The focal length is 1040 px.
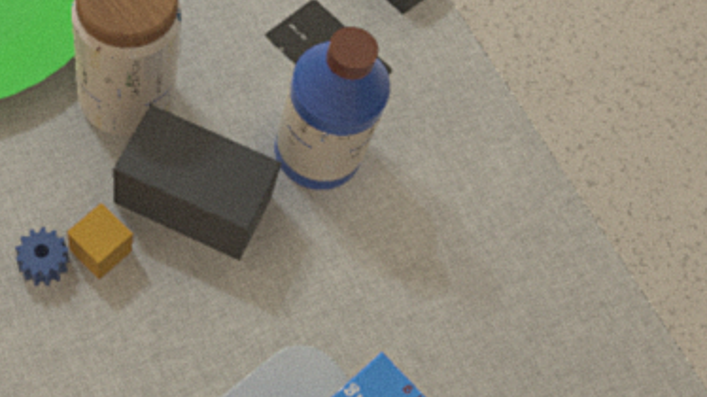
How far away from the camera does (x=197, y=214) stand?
2.177ft

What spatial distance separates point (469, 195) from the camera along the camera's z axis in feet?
2.486

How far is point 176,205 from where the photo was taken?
663 mm

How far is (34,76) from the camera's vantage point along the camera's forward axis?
27.75 inches

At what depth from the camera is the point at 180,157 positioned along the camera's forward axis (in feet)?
2.187
